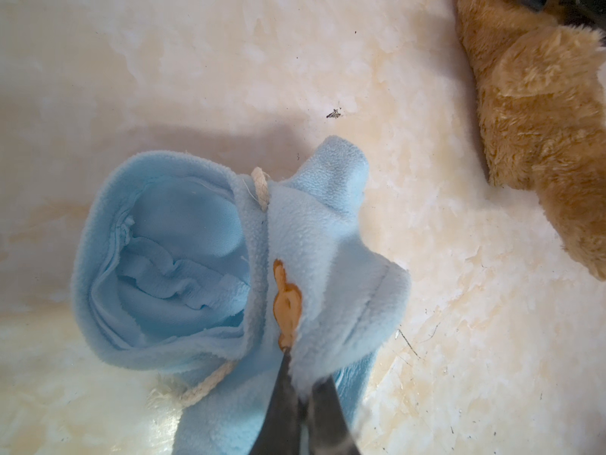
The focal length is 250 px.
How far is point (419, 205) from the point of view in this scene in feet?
0.771

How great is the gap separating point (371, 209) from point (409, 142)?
2.96 inches

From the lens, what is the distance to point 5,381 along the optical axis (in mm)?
129

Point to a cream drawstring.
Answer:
[260,193]

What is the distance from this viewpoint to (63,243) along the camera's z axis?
13.9 centimetres

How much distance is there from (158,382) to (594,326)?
49.9 centimetres

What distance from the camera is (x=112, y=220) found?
126 millimetres

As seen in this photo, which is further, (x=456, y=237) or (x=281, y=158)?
(x=456, y=237)

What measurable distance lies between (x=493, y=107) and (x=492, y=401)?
270 millimetres

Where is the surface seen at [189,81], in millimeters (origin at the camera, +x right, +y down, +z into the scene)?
(-76, -92, 166)

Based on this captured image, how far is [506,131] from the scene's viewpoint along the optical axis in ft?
0.789

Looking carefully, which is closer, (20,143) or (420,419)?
(20,143)

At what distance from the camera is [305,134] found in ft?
0.641

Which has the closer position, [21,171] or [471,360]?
[21,171]

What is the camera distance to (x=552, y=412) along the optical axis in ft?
0.960

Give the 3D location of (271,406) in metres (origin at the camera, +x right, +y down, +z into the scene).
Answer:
(-0.008, 0.045, 0.070)

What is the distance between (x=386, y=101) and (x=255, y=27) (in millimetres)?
123

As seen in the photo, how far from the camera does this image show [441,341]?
23.7cm

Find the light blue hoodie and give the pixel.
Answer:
(327, 245)
